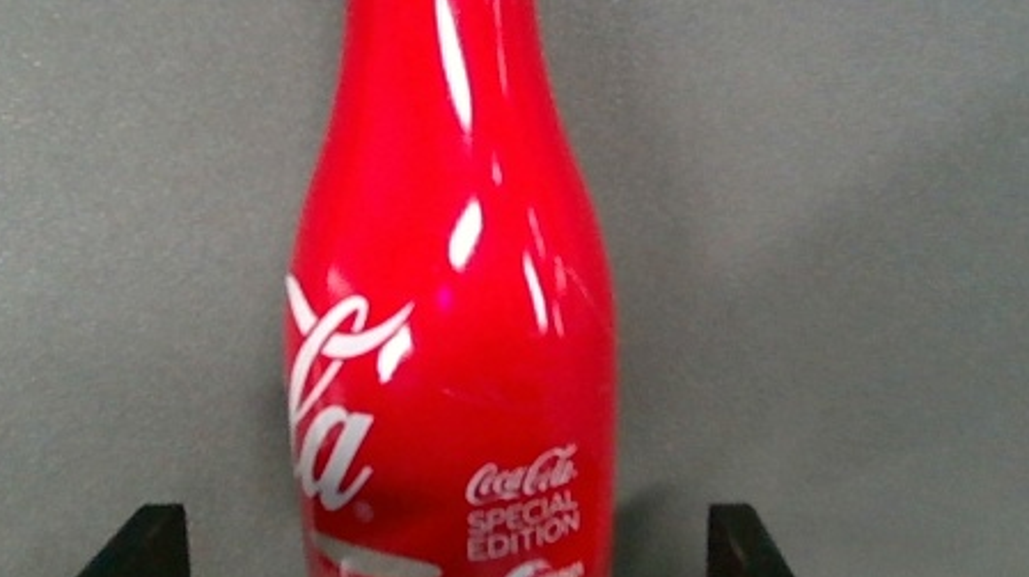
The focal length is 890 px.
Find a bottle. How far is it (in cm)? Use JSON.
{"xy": [450, 333], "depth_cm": 11.7}
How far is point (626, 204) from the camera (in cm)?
16.6
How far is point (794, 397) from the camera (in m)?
0.17
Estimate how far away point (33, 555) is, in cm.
16.9
